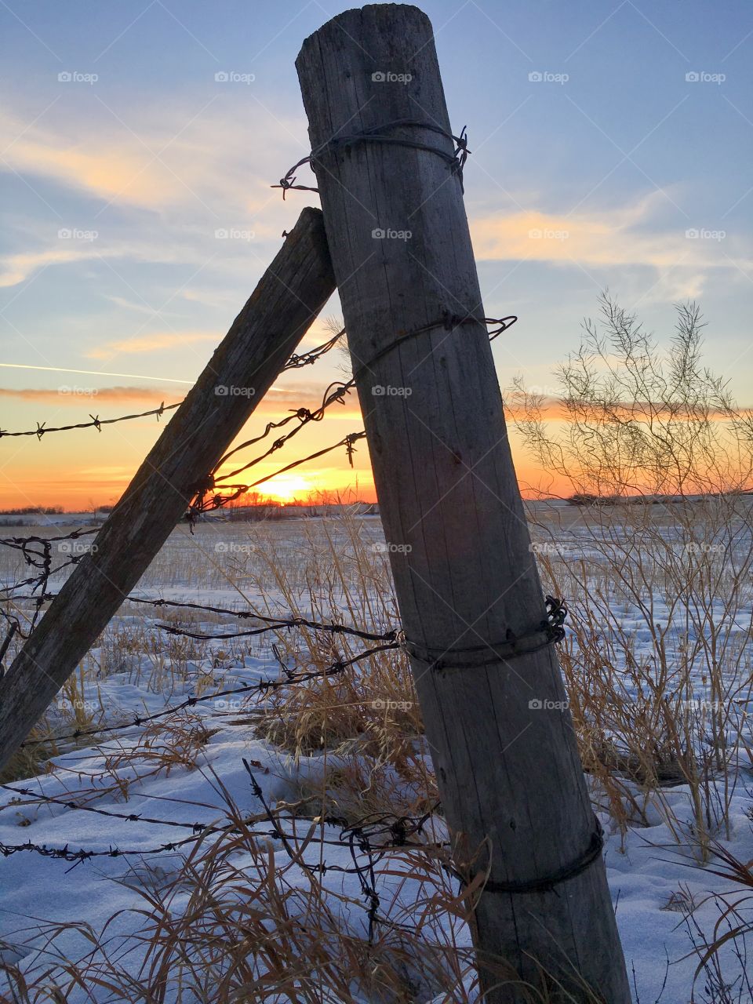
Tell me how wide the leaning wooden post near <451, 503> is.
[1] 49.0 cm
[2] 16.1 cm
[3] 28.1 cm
[2]

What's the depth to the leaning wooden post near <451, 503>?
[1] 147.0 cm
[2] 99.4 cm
[2]

